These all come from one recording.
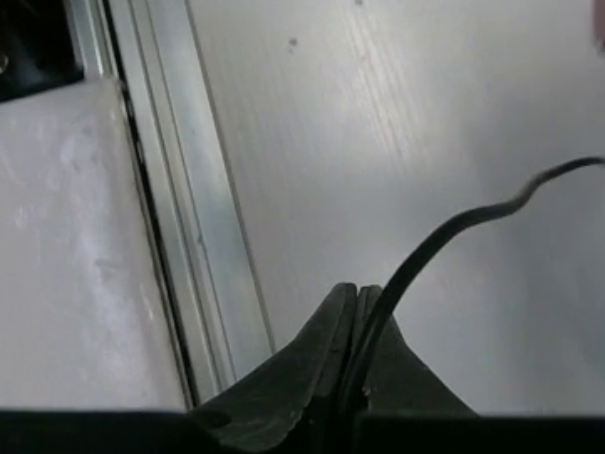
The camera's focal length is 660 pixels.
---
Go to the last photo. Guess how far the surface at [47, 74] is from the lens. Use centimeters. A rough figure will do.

33

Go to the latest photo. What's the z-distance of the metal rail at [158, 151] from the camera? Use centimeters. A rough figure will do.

33

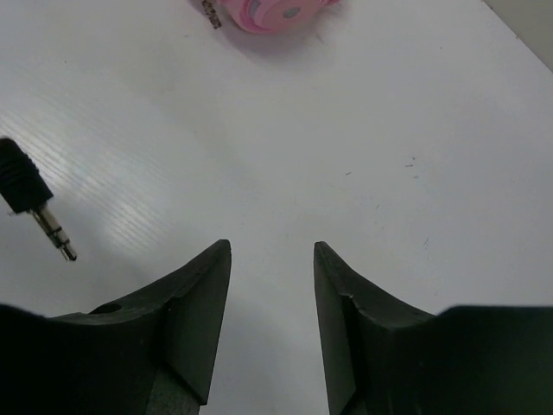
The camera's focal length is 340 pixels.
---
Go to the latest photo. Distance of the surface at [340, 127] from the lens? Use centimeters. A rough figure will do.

36

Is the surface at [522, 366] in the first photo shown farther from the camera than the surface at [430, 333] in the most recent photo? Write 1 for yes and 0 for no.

1

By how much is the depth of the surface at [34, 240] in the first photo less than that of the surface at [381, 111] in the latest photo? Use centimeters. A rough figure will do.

6

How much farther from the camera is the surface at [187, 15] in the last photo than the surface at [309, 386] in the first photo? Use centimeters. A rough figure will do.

23

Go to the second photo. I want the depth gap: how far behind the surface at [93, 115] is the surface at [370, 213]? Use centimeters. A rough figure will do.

7

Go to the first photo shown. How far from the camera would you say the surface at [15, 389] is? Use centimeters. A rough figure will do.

31

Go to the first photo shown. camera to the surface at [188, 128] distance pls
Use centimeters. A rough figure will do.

33

